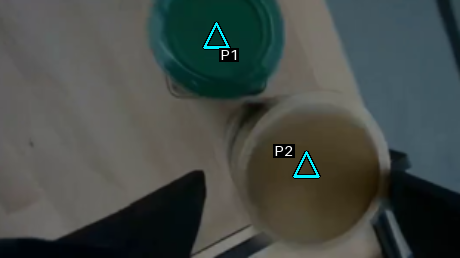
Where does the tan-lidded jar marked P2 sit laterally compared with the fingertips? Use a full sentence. The side offset from the fingertips to the tan-lidded jar marked P2 works out to 0.3 cm to the right.
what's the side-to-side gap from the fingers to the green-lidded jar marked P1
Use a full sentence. The left-right offset of the green-lidded jar marked P1 with respect to the end effector is 2.8 cm to the left.
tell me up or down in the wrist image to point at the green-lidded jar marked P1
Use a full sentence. Aiming the end effector at the green-lidded jar marked P1 requires, in the camera image, a move up.
